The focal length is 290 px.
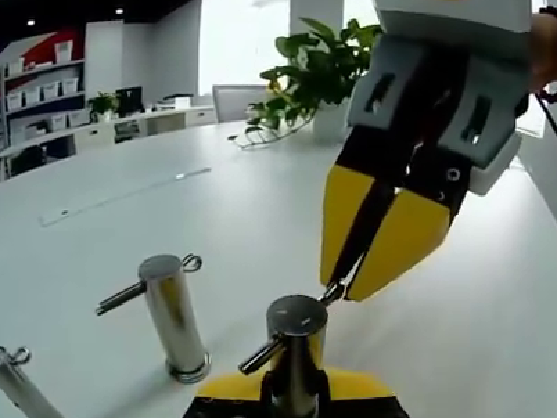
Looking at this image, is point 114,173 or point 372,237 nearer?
point 372,237

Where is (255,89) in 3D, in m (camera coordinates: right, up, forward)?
(-0.149, 0.774, 1.779)

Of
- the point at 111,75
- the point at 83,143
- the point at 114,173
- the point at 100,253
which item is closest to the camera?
the point at 100,253

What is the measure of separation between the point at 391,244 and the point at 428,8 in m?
0.10

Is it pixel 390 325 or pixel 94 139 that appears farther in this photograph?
pixel 94 139

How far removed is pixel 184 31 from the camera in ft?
13.42

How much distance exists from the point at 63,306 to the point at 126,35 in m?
5.99

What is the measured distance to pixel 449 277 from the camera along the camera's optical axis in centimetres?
21.0

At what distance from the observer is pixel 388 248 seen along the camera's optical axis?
9.7cm

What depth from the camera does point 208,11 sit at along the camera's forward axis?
3640mm

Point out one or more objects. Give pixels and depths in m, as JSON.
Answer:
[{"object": "cotter", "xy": [189, 263], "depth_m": 0.122}]

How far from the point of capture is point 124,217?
0.31 meters

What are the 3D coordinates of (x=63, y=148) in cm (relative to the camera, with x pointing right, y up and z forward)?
(-316.9, 98.8, 342.6)

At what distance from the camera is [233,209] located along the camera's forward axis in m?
0.33

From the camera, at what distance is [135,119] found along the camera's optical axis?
2.88m

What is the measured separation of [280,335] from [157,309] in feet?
0.18

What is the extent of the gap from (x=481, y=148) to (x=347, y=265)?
69mm

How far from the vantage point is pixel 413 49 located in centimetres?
11.7
